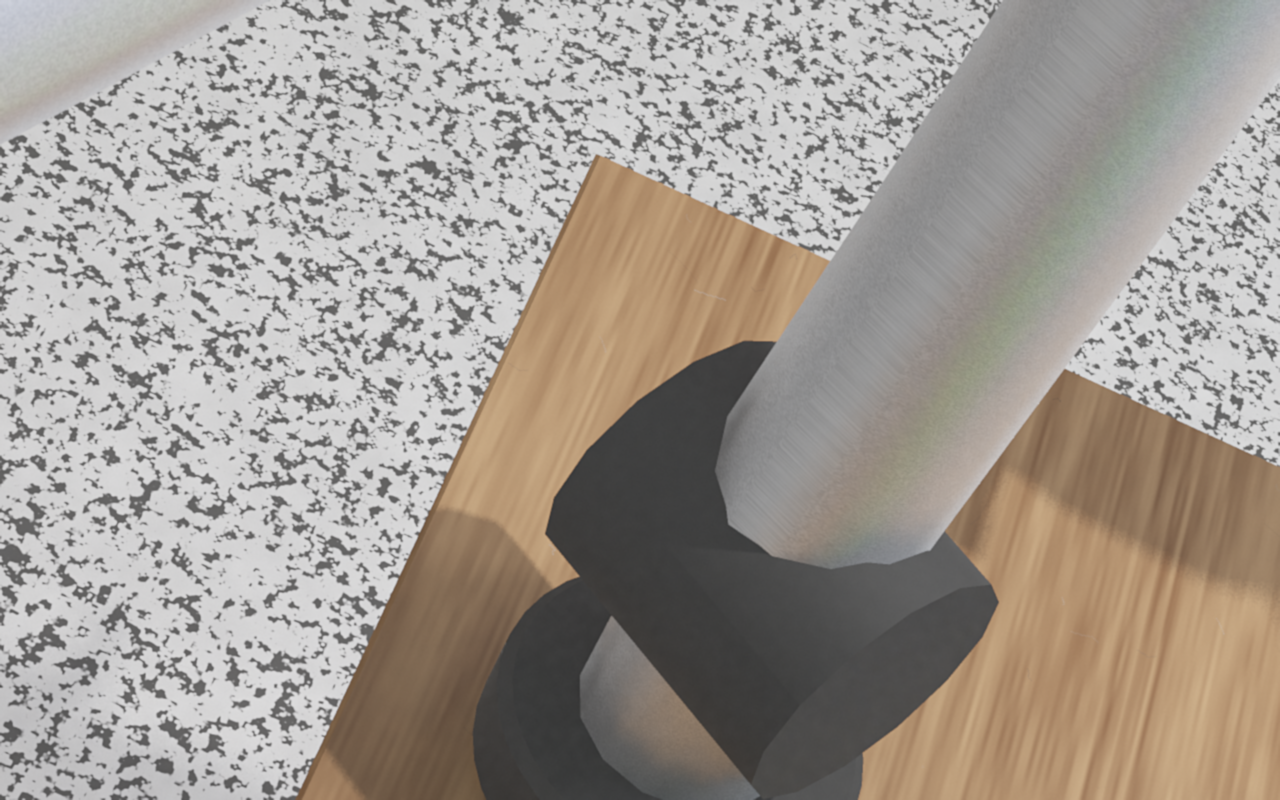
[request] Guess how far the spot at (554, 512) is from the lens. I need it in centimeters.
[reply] 104.2 cm.
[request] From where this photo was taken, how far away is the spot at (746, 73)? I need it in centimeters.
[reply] 254.3 cm.
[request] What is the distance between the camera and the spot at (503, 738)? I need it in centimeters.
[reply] 108.1 cm.
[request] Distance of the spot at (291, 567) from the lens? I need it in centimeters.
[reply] 211.1 cm.
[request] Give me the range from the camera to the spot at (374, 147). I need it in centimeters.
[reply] 236.8 cm.
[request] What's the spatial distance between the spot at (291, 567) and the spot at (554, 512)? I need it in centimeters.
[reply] 108.6 cm.
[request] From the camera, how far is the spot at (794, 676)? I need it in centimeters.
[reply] 99.1 cm.
